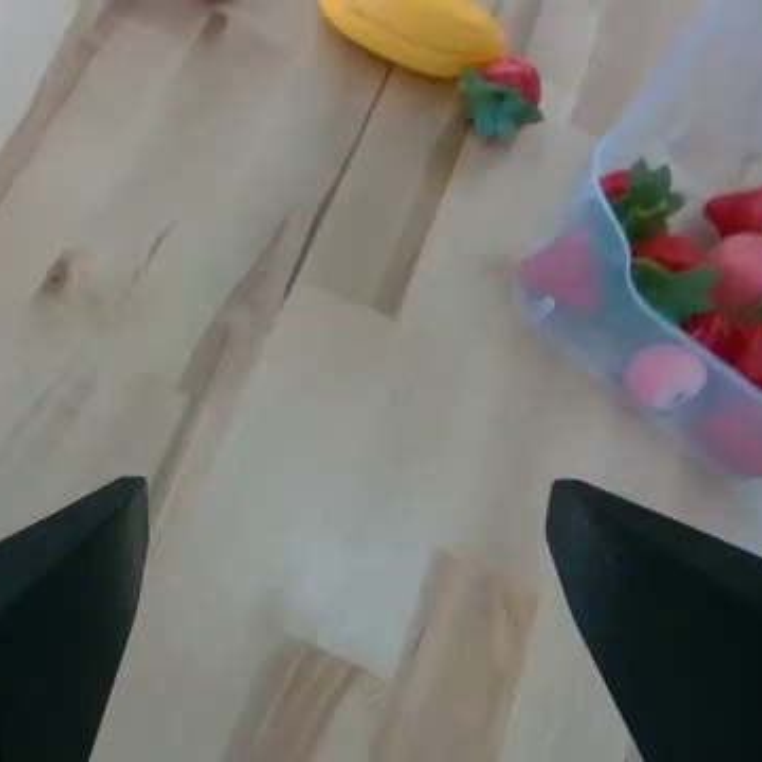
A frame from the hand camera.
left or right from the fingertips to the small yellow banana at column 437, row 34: right
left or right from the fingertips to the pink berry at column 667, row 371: right
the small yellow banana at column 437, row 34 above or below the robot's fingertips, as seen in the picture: above
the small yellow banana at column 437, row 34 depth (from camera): 0.308 m
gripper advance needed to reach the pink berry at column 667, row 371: 0.142 m
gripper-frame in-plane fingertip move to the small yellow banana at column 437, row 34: 0.056 m right / 0.100 m up
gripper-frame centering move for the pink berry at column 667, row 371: 0.129 m right / 0.024 m down
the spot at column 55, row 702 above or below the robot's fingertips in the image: below
